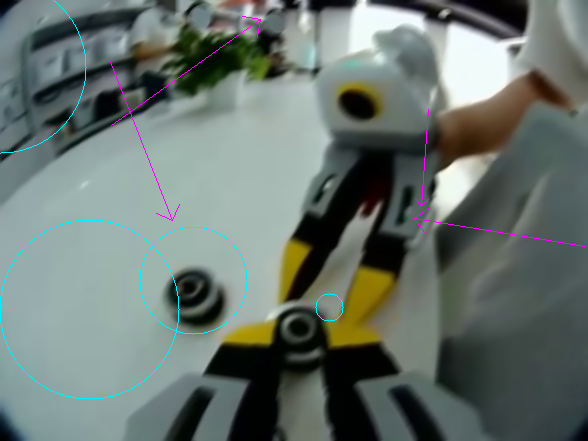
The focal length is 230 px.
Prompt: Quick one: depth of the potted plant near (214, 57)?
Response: roughly 53.2 centimeters

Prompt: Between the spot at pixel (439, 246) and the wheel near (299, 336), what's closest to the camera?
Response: the wheel near (299, 336)

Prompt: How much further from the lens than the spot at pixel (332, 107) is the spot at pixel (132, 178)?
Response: roughly 18.5 centimeters

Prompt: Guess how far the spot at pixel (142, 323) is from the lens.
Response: roughly 13.1 centimeters

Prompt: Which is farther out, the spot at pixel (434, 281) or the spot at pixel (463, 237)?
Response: the spot at pixel (463, 237)

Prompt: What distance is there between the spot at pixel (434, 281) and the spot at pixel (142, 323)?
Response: roughly 23.8 centimeters

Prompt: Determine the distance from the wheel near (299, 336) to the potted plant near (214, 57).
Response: roughly 73.7 centimeters

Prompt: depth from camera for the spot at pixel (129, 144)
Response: roughly 46.6 centimeters

